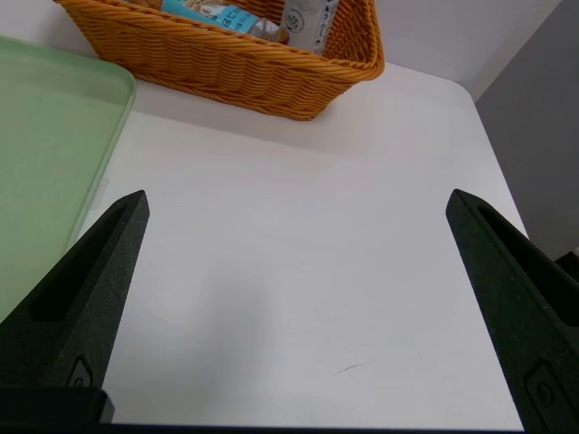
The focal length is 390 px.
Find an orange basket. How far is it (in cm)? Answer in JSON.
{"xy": [268, 77], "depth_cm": 34.8}
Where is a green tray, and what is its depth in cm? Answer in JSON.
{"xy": [0, 110], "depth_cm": 31.6}
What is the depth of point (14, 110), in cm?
32.0
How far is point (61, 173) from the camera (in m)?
0.296
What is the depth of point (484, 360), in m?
0.291
